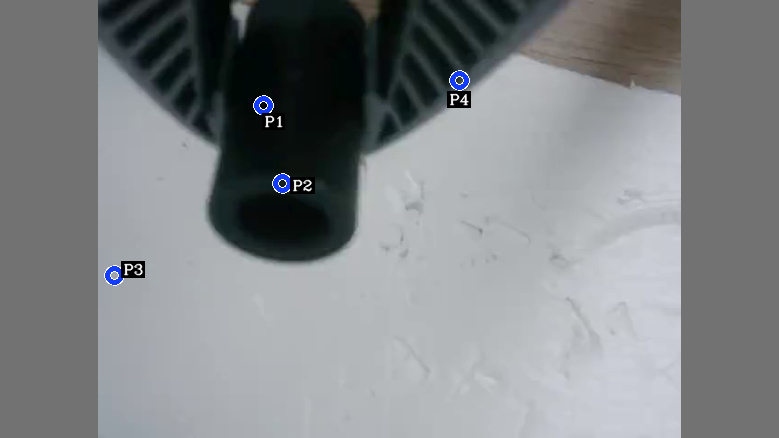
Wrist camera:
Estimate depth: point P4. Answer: Somewhere near 2.7 inches.
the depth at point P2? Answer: 2.6 inches, roughly.
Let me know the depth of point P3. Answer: Somewhere near 8.8 inches.
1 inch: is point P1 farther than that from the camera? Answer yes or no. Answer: Yes
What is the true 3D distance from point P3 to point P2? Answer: Around 8.3 inches, point to point.
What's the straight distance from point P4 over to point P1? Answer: approx 1.3 inches
